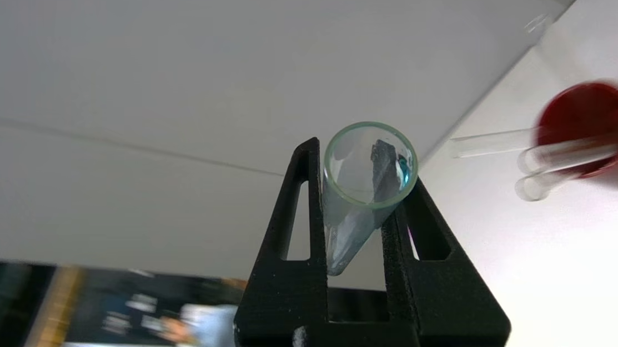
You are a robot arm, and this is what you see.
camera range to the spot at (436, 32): 430 mm
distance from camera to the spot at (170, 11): 386 mm
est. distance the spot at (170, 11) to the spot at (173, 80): 95 mm
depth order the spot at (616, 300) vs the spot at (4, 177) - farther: the spot at (4, 177)
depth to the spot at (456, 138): 552 mm
